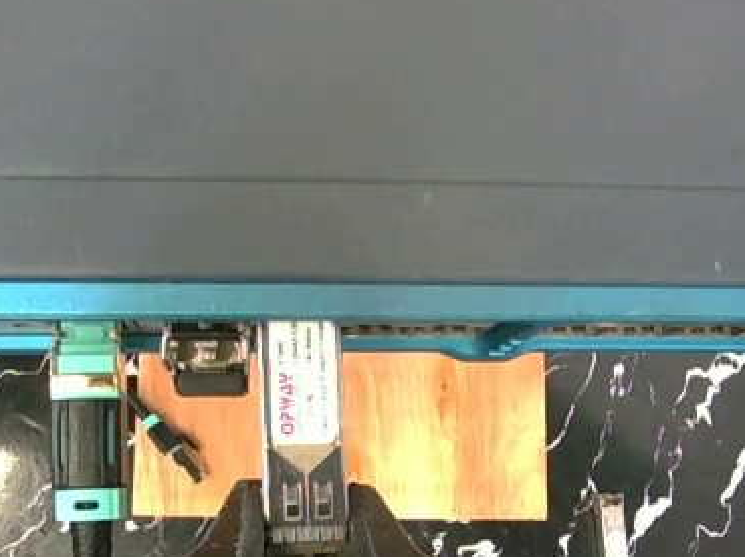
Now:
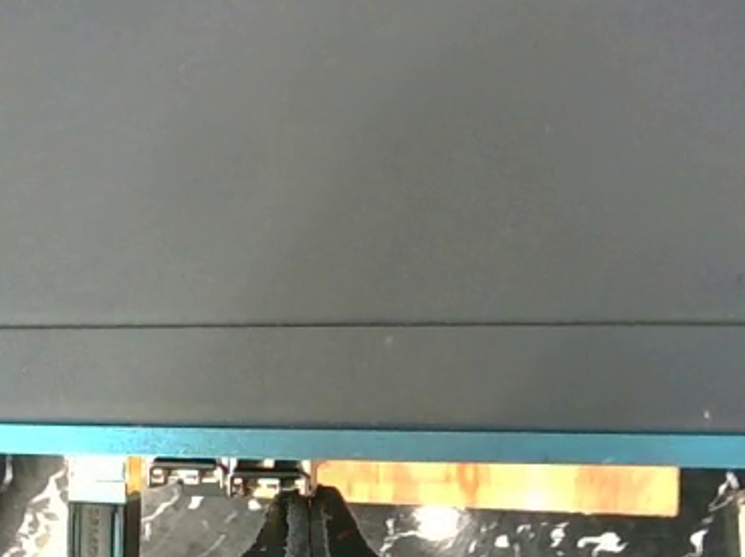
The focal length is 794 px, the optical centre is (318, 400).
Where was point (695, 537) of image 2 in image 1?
[563, 541]
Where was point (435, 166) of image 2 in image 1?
[461, 38]
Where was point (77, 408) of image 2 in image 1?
[93, 261]
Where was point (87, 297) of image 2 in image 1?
[106, 145]
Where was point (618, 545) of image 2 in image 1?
[494, 552]
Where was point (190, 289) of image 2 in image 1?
[220, 141]
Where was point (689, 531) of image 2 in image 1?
[557, 535]
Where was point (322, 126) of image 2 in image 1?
out of view
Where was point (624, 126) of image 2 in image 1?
[627, 15]
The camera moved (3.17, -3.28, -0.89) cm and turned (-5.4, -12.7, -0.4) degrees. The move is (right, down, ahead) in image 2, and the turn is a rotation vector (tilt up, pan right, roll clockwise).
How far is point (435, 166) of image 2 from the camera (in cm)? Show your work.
In image 1: (461, 38)
Lens distortion: small
Corrected for the turn = (461, 38) rotated by (5.4, 12.7, 0.4) degrees = (670, -85)
Shift in y = -85 - 166 = -251 px
Pixels from centre = -85 - 400 = -485 px
Depth = (focal length * move down - pixels from centre * move ahead) / shift = (794 * (-3.28) - (-485) * (-0.89)) / (-251) = (-2604.32 - 431.65) / (-251) = -3035.97 / (-251) = 12.1 cm
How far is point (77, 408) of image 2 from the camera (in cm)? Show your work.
In image 1: (93, 261)
Lens distortion: small
Corrected for the turn = (93, 261) rotated by (5.4, 12.7, 0.4) degrees = (273, 188)
Shift in y = 188 - 408 = -220 px
Pixels from centre = 188 - 400 = -212 px
Depth = (focal length * move down - pixels from centre * move ahead) / shift = (794 * (-3.28) - (-212) * (-0.89)) / (-220) = (-2604.32 - 188.68) / (-220) = -2793 / (-220) = 12.7 cm
